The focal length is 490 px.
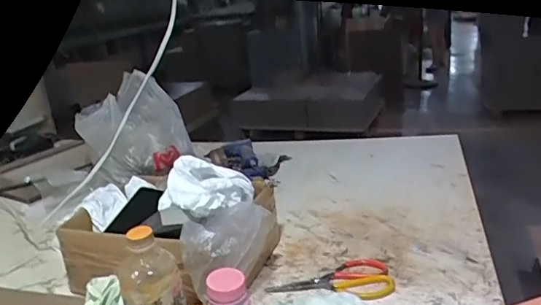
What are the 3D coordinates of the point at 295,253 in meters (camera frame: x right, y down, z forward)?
(0.047, 0.187, 0.914)

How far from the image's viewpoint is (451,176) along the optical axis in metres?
1.137

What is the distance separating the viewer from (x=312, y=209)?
1.064 metres

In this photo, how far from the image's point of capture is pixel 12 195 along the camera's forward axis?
1177mm

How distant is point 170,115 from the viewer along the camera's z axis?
1183mm

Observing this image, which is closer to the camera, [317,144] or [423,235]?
[423,235]

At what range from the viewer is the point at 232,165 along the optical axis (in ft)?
4.355

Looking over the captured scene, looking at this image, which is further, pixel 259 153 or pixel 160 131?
pixel 259 153

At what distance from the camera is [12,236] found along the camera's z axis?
3.685 feet

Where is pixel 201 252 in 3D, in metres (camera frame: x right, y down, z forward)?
(-0.098, 0.142, 0.706)

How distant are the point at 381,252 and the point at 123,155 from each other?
0.613 m

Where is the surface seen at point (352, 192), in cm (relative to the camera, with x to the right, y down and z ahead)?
(18.5, 9.1, 111.6)

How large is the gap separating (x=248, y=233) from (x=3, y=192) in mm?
765

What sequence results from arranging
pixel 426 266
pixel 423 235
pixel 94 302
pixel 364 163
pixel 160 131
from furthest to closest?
pixel 364 163
pixel 160 131
pixel 423 235
pixel 426 266
pixel 94 302

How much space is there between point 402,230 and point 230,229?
1.214 ft

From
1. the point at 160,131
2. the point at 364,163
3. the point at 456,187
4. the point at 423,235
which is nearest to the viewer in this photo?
the point at 423,235

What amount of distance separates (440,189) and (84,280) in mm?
719

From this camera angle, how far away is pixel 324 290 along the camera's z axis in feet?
2.592

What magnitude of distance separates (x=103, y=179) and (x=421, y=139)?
81.1 cm

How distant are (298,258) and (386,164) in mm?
497

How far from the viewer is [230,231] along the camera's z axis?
0.728m

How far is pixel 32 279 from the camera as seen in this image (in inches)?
36.36

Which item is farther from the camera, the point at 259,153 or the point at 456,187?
the point at 259,153
